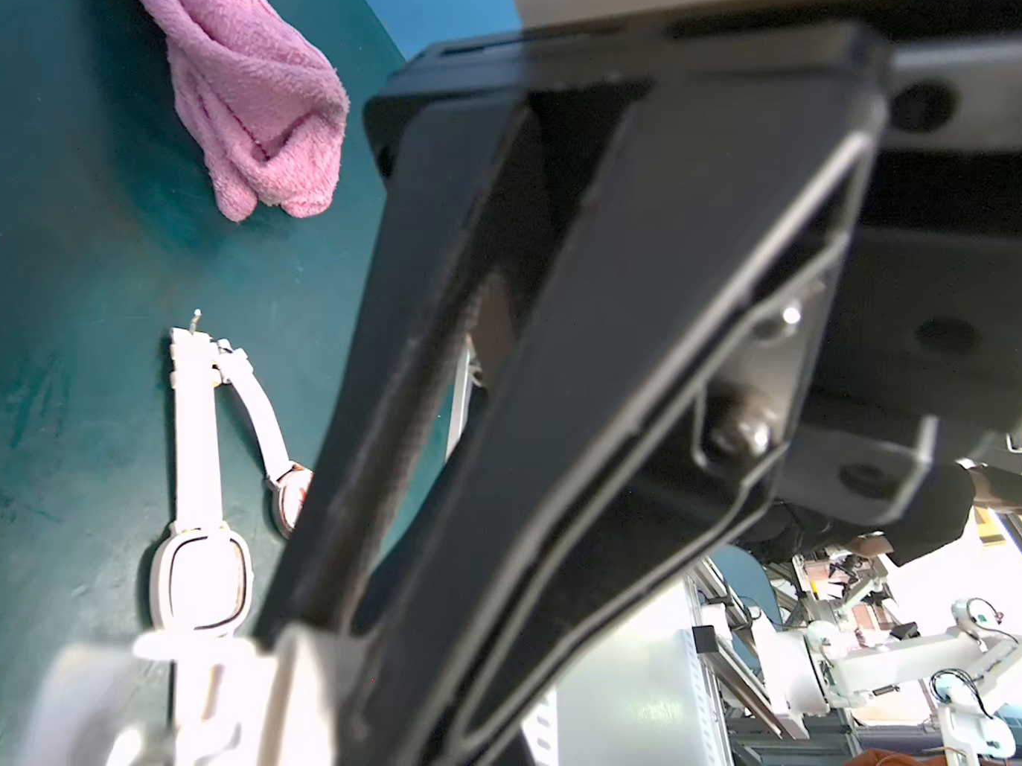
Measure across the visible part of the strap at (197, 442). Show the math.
Physical span ≈ 7.1 cm
Edge pixels: (195, 331), (199, 528)
Span in the image = √((199 − 195)² + (528 − 331)²) = 197 px
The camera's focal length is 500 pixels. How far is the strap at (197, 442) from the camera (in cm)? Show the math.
Distance from the camera = focal length × physical span ÷ span in the image = 500 × 7.1 ÷ 197 = 18.0 cm
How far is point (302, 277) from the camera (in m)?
0.268
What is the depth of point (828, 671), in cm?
78.2
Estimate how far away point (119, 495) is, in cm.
16.4
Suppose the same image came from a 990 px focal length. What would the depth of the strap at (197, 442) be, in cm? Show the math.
Distance from the camera = focal length × physical span ÷ span in the image = 990 × 7.1 ÷ 197 = 35.7 cm
